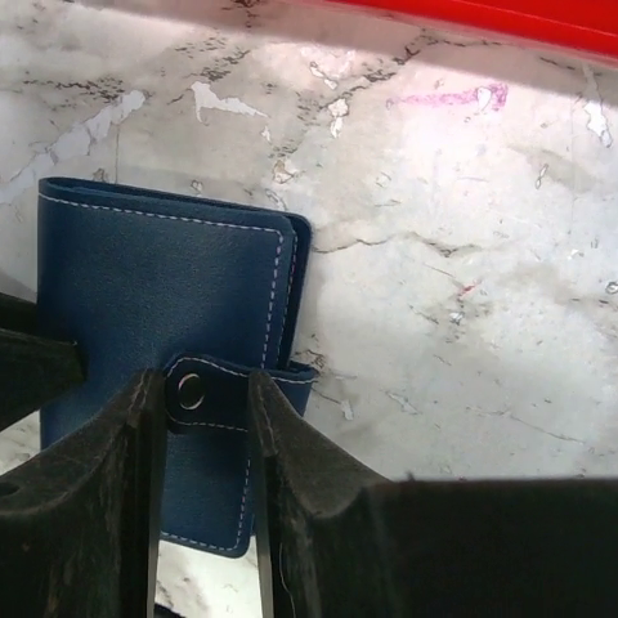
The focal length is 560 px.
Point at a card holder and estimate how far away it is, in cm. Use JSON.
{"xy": [173, 271], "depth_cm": 14.5}
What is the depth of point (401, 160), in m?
0.137
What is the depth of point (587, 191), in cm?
12.8
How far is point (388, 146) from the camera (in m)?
0.137
